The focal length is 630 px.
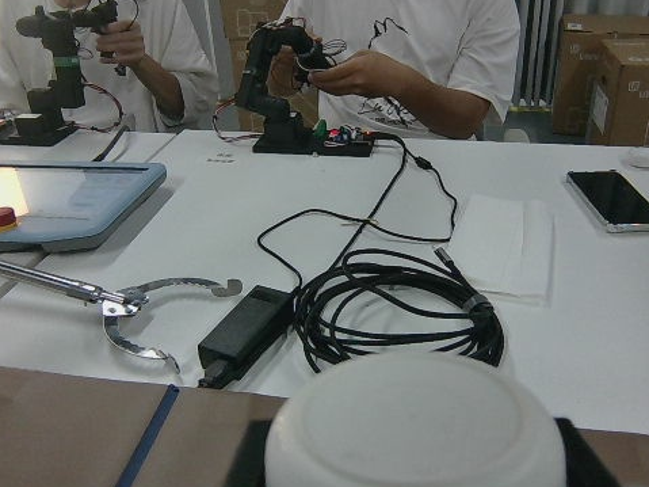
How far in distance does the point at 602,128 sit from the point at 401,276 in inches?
83.40

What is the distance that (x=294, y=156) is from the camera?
1040mm

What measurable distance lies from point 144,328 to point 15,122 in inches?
25.93

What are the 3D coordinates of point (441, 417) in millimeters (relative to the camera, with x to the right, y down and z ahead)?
(23, 34, 123)

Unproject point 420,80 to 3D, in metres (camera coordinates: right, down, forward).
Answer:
(0.193, -0.327, 1.247)

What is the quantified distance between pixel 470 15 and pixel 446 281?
83.3cm

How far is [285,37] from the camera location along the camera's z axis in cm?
107.6

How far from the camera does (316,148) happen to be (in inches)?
41.01

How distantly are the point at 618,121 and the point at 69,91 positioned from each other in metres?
2.02

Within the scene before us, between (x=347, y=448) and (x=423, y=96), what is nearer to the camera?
(x=347, y=448)

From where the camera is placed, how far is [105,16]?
1.17 metres

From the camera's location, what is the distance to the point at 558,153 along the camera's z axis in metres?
0.99

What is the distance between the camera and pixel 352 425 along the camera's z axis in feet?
0.40

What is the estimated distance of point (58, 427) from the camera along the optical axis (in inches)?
18.28

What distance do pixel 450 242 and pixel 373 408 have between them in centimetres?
67.2

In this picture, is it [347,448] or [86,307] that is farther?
[86,307]

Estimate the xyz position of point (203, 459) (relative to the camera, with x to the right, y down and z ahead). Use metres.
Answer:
(-0.080, 0.144, 0.432)

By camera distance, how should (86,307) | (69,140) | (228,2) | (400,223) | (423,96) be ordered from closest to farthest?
(86,307)
(400,223)
(69,140)
(423,96)
(228,2)

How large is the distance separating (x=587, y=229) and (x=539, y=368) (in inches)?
10.98

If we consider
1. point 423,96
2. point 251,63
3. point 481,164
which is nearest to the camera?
point 481,164

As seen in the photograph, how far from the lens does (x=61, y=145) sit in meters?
1.12

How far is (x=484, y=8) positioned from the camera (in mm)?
1301

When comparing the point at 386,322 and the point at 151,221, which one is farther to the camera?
the point at 151,221
